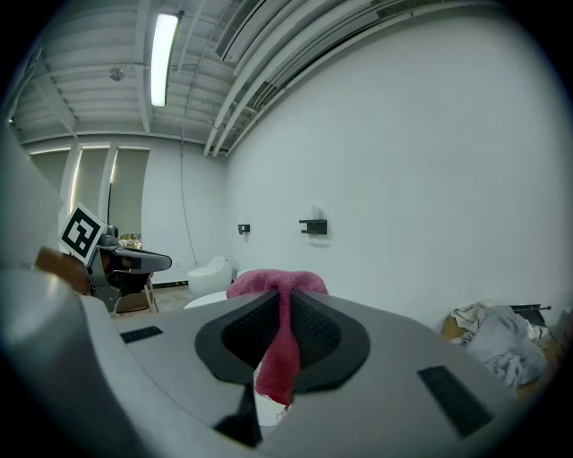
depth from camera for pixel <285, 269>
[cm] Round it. 118 cm.
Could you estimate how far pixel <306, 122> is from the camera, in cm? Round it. 94 cm.
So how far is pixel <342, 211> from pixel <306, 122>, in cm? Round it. 79 cm.
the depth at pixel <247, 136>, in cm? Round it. 183 cm.
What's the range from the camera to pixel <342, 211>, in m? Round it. 0.77 m.
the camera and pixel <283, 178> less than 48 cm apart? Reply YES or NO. NO.
